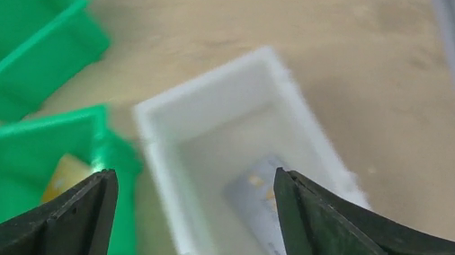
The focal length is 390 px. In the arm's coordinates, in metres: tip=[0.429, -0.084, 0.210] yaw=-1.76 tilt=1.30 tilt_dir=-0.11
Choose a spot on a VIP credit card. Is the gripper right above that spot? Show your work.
VIP credit card: pixel (248, 192)
Spot straight below the gripper: (264, 231)
Error right in the image ≈ -0.011 m
Error up in the image ≈ 0.032 m
Image right, in the arm's axes = (cos(yaw), sin(yaw)) = (cos(-1.76), sin(-1.76)) = (-0.188, -0.982)
Image up, in the arm's axes = (-sin(yaw), cos(yaw)) = (0.982, -0.188)
Move = error right × image right + error up × image up = -0.011 × (-0.188, -0.982) + 0.032 × (0.982, -0.188) = (0.033, 0.005) m
Goal = tip + move = (0.429, -0.084) + (0.033, 0.005) = (0.462, -0.079) m
Length of the move = √(0.033² + 0.005²) = 0.033 m
Lined up (within 0.02 m)? 0.033 ≥ 0.02, so no
